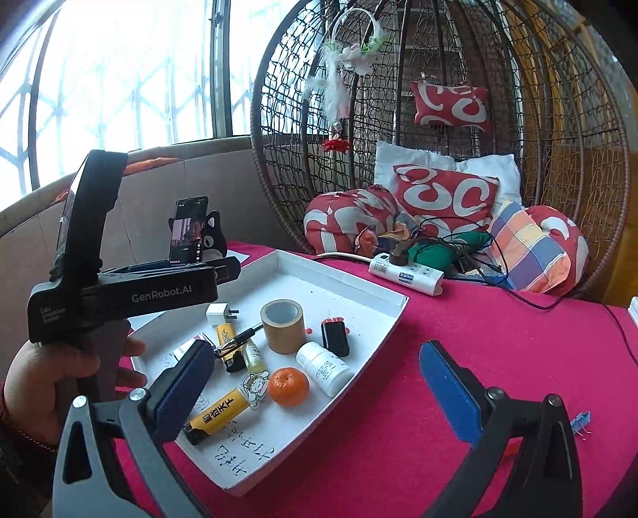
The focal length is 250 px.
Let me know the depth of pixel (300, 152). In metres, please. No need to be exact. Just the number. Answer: 0.68
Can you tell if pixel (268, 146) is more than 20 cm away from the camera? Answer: Yes
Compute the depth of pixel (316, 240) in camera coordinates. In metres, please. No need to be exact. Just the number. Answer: 0.53
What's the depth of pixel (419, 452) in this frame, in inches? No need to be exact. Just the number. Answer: 6
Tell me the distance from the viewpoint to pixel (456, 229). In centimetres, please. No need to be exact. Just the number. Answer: 68
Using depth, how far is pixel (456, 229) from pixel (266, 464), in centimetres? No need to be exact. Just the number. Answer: 77
